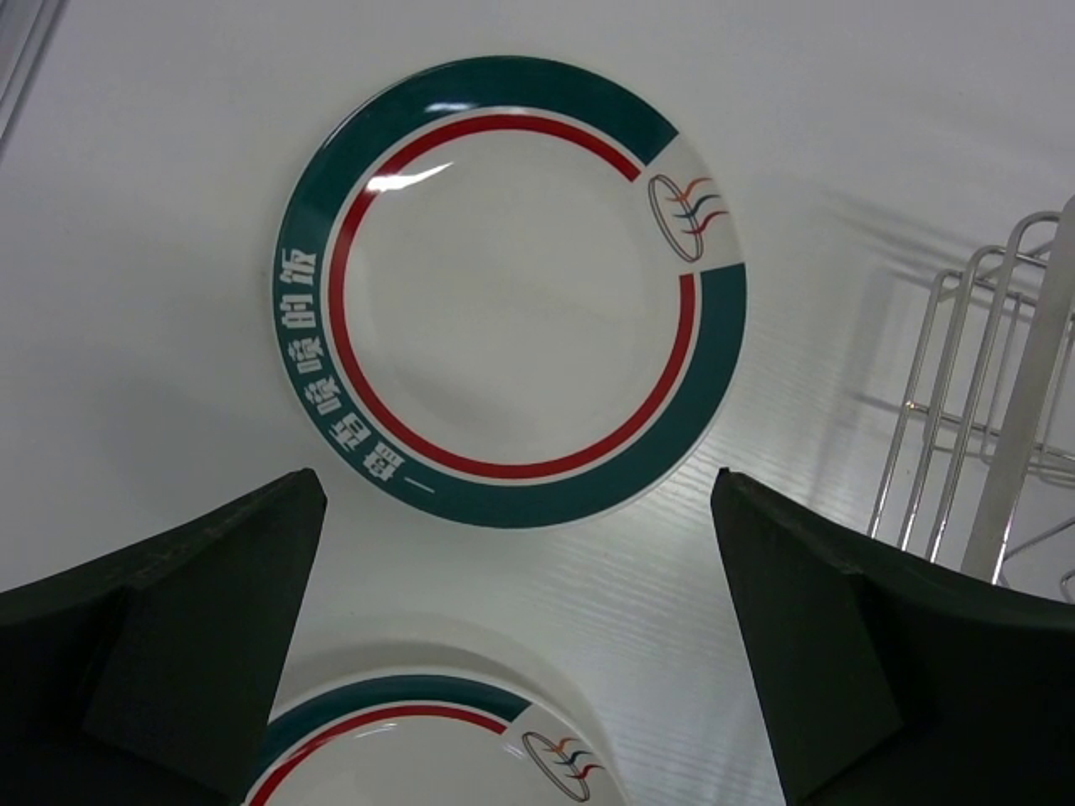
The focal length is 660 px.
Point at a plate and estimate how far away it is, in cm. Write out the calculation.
Position in the image: (509, 276)
Opposite edges: (274, 293), (744, 293)
Apparent size = 744 - 274 = 470 px
Actual size ~ 19.9 cm
Depth = focal length * actual size / apparent size = 660 * 19.9 / 470 = 27.9 cm
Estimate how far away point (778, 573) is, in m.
0.108
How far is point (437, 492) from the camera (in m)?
0.277
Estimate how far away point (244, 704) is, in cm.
10.9
